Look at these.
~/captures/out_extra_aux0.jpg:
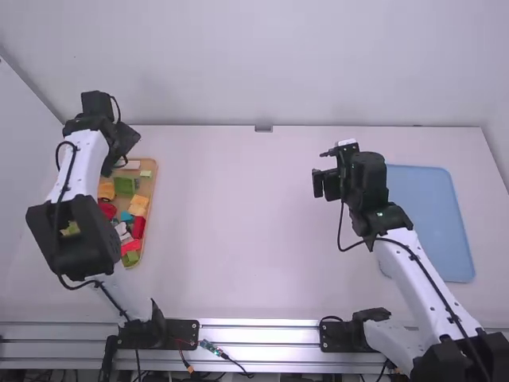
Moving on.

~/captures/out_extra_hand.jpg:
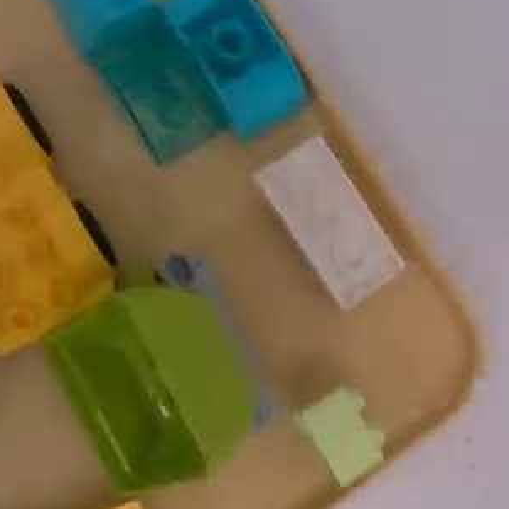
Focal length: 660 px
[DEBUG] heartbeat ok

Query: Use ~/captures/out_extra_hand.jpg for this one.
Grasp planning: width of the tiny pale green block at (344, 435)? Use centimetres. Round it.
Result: 2 centimeters
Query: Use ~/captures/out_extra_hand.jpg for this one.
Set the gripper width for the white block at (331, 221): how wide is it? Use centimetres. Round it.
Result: 3 centimeters
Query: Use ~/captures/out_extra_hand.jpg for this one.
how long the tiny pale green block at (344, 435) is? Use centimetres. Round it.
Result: 3 centimeters
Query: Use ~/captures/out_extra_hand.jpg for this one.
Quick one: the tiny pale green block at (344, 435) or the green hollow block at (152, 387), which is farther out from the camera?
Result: The tiny pale green block
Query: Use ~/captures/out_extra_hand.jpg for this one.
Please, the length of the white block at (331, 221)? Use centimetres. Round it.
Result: 7 centimeters
